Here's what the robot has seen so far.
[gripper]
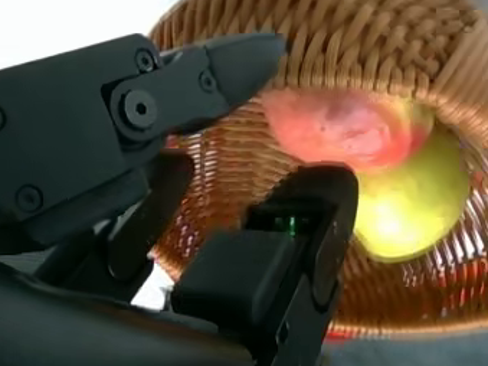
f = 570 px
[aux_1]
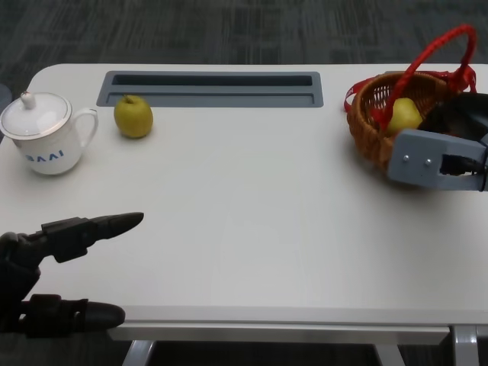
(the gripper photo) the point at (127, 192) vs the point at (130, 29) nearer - The point at (127, 192)
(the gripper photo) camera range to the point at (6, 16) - 26.5 centimeters
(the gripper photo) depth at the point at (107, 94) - 8.7 centimeters
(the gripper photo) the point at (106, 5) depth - 25.0 centimeters
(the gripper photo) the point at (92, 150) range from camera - 8.5 centimeters
